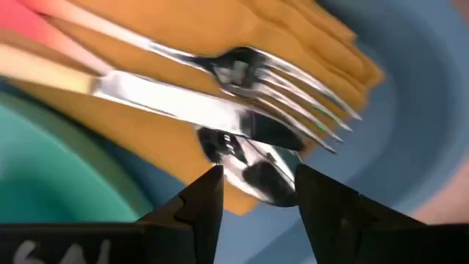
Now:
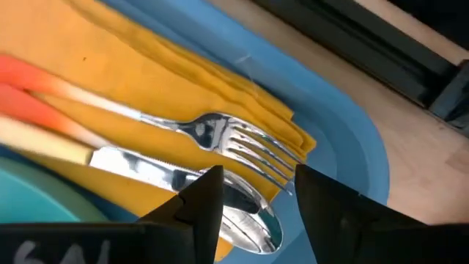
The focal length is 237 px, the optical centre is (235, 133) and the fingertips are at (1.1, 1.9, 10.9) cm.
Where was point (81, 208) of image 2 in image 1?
[88, 151]
